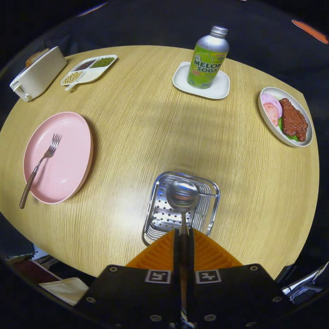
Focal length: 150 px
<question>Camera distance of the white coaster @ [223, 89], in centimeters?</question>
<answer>29.8 cm</answer>
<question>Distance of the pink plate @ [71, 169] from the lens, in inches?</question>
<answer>10.1 in</answer>
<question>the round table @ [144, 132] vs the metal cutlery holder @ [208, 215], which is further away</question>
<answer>the round table</answer>
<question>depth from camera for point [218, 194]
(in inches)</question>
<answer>9.9 in</answer>
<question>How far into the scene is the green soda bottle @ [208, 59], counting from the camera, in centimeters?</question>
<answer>19.9 cm</answer>
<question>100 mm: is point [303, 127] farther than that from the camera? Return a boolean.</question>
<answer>true</answer>
